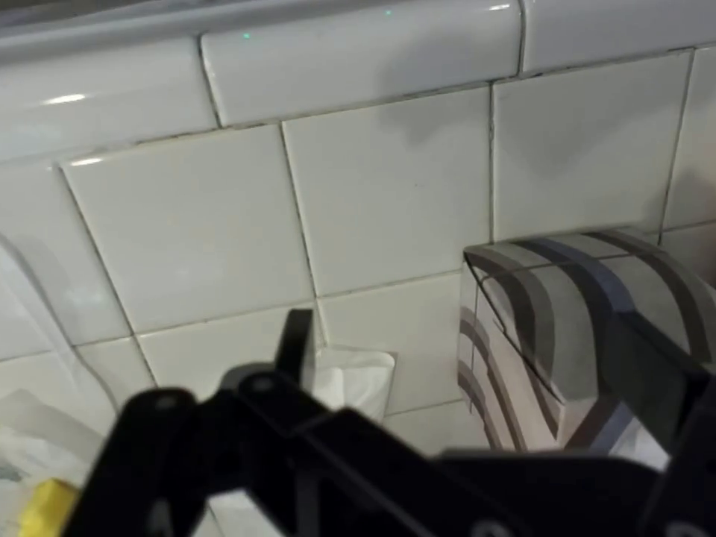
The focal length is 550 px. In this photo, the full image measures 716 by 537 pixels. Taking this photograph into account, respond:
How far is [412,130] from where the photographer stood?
0.29 meters

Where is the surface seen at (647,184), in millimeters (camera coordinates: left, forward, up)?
(-175, 331, 51)

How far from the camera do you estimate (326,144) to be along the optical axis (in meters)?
0.29

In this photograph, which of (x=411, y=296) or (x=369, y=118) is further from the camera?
(x=411, y=296)

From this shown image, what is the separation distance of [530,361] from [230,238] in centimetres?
17.1

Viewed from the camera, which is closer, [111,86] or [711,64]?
[111,86]

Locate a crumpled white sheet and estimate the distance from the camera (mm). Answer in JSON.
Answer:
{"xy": [359, 380], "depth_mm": 360}

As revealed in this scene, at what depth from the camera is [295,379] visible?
0.12 meters

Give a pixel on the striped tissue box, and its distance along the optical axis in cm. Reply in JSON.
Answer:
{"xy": [551, 297], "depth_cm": 27.8}

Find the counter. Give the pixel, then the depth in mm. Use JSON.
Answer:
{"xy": [395, 201], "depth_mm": 310}

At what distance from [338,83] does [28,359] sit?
0.24 meters

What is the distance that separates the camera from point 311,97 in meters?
0.27

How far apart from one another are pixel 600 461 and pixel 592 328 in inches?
6.84

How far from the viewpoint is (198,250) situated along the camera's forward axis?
30.7 cm

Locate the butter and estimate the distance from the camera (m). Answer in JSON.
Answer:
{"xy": [48, 507], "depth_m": 0.369}

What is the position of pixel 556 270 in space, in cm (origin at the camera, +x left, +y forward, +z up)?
(-10.8, 29.8, -0.1)

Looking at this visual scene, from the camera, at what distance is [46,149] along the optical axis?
26.6 cm

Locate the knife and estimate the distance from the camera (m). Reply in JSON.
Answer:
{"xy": [36, 312], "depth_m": 0.310}

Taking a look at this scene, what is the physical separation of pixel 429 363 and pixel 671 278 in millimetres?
159

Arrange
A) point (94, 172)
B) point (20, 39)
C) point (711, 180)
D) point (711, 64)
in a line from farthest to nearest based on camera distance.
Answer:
1. point (711, 180)
2. point (711, 64)
3. point (94, 172)
4. point (20, 39)

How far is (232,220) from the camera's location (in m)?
0.30

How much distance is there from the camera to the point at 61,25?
248mm
